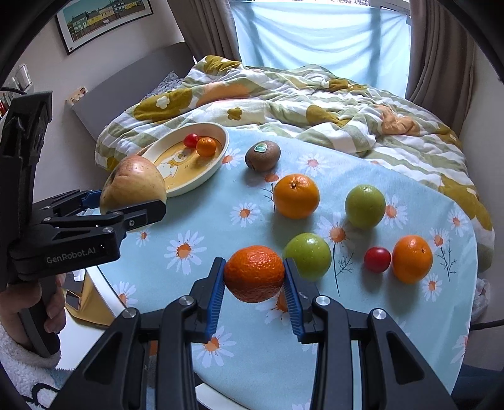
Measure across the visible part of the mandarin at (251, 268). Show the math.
Real size ≈ 3.4 cm
Edges: (245, 247), (262, 301)
Apparent size = √((262 − 245)² + (301 − 247)²) = 57 px
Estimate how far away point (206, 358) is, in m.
0.173
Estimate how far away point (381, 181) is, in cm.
26.2
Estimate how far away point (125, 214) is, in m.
0.123
